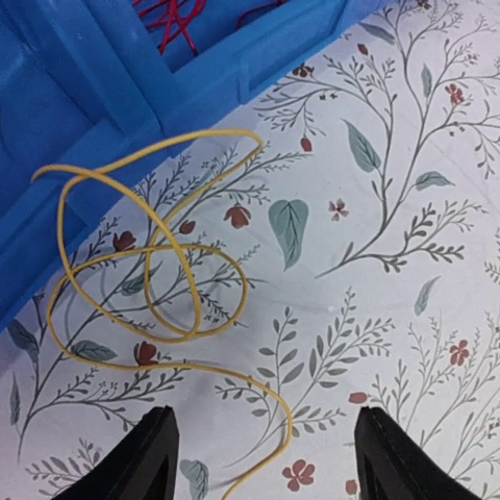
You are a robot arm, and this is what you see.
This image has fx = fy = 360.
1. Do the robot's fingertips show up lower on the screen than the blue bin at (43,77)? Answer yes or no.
yes
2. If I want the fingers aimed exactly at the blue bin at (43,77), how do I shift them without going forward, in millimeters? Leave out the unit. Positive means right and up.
(-130, 105)
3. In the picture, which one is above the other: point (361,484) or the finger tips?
the finger tips
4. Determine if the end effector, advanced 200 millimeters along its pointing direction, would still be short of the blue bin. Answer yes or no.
no
